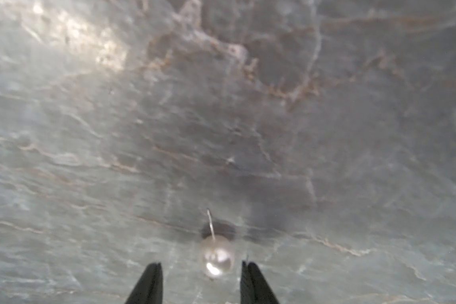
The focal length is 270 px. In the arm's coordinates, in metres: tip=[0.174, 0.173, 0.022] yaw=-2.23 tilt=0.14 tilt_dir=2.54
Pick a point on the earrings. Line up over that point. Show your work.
Earrings: at (216, 255)
Going straight down, the gripper lands at: (200, 247)
Error right in the image ~ 0.007 m
Error up in the image ~ -0.001 m
Image right, in the arm's axes = (cos(yaw), sin(yaw)) = (cos(-2.23), sin(-2.23)) = (-0.612, -0.790)
Image up, in the arm's axes = (-sin(yaw), cos(yaw)) = (0.790, -0.612)
Move = error right * image right + error up * image up = 0.007 * (-0.612, -0.790) + (-0.001) * (0.790, -0.612) = (-0.005, -0.005) m
Goal = tip + move = (0.174, 0.173) + (-0.005, -0.005) = (0.169, 0.168) m
Distance to move = sqrt((-0.005)**2 + (-0.005)**2) = 0.007 m
Already lined up (within 0.02 m)? 0.007 < 0.02, so yes
